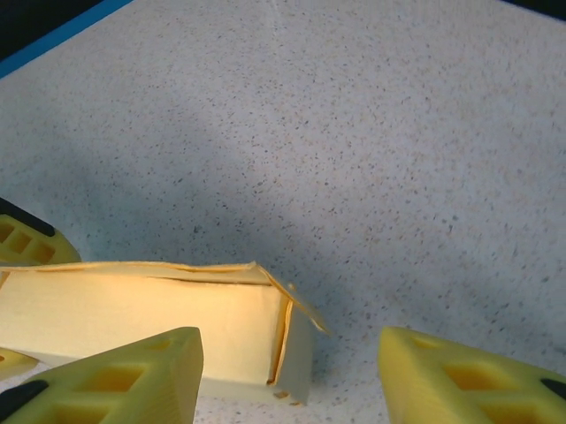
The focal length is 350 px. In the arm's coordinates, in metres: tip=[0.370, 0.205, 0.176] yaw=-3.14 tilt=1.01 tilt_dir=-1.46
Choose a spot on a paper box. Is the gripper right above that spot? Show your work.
Paper box: pixel (69, 313)
Going straight down, the gripper lands at: (331, 390)
Error right in the image ~ -0.113 m
Error up in the image ~ 0.026 m
Image right, in the arm's axes = (cos(yaw), sin(yaw)) = (cos(-3.14), sin(-3.14)) = (-1.000, -0.002)
Image up, in the arm's axes = (-sin(yaw), cos(yaw)) = (0.002, -1.000)
Move = error right * image right + error up * image up = -0.113 * (-1.000, -0.002) + 0.026 * (0.002, -1.000) = (0.113, -0.026) m
Goal = tip + move = (0.370, 0.205) + (0.113, -0.026) = (0.483, 0.179) m
Length of the move = sqrt(0.113**2 + (-0.026)**2) = 0.116 m
Lined up (within 0.02 m)? 0.116 >= 0.02, so no
